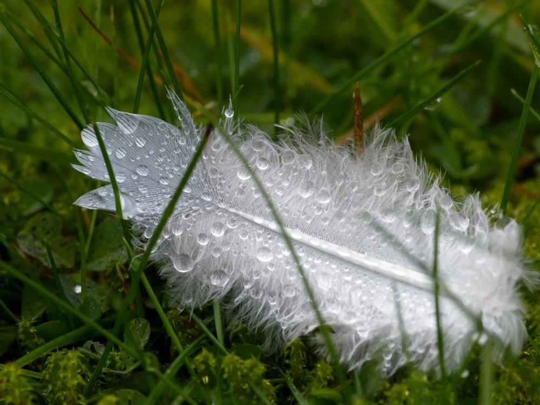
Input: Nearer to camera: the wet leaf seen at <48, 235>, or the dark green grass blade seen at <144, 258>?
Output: The dark green grass blade
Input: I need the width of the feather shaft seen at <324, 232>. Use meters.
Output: Approx. 0.027 metres
